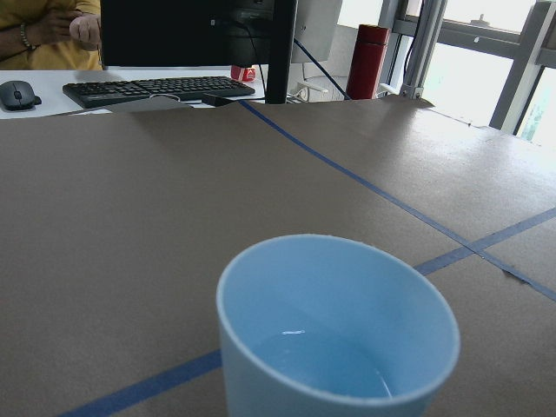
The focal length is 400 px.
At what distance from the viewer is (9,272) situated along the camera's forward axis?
0.245 m

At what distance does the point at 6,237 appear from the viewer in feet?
0.901

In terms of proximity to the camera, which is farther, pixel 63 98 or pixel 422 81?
pixel 63 98

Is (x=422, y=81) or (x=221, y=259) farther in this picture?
(x=422, y=81)

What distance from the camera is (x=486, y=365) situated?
0.742ft

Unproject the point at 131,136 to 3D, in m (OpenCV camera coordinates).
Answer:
(-0.168, -0.081, 0.460)

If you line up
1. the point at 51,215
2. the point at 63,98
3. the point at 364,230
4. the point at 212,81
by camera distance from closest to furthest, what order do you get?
the point at 51,215, the point at 364,230, the point at 63,98, the point at 212,81

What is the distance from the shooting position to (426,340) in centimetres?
14.0

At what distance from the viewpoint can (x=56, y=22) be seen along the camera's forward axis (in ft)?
3.433

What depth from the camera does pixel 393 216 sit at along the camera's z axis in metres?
0.371

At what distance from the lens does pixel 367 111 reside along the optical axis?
0.699m

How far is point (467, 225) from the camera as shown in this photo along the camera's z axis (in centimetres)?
37.5

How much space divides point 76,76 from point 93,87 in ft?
0.545

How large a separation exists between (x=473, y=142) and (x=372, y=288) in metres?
0.544

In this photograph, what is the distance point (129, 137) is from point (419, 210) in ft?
1.067

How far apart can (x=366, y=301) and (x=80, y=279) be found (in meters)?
0.179

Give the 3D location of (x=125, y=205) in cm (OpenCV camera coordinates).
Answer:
(-12.6, -0.1, 33.0)
